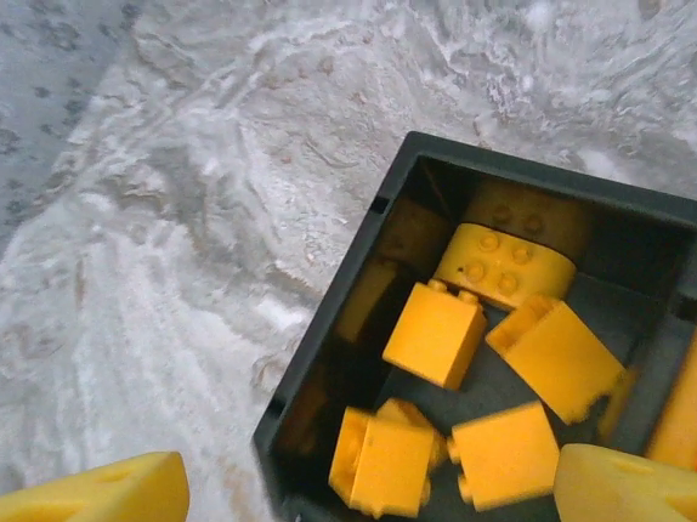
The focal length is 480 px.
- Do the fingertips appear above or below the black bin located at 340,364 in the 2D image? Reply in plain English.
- In the 2D image, the fingertips are below the black bin located at 340,364.
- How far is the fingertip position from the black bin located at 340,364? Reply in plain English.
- Distance from the fingertips to the black bin located at 340,364: 109 mm.
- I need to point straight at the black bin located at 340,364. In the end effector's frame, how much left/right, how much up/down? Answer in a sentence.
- It's 11 mm to the left and 42 mm down in the gripper's frame.
